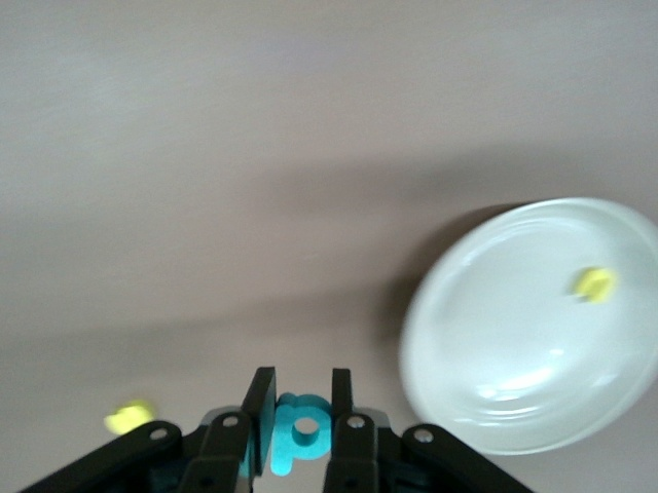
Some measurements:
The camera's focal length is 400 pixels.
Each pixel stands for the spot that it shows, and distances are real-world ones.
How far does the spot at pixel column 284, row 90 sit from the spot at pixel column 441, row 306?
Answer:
17.8 centimeters or so.
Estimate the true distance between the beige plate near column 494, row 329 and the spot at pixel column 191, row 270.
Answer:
roughly 21.9 centimeters
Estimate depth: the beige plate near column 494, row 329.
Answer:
That's 29.4 centimeters.
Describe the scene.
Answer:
A black gripper holds a turquoise piece with a round hole in it above a plain greyish surface. To the right is a shiny white plate with a small yellow object on it. Another small yellow object lies on the surface at the lower left, partly behind the gripper.
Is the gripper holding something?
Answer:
Yes, a turquoise object.
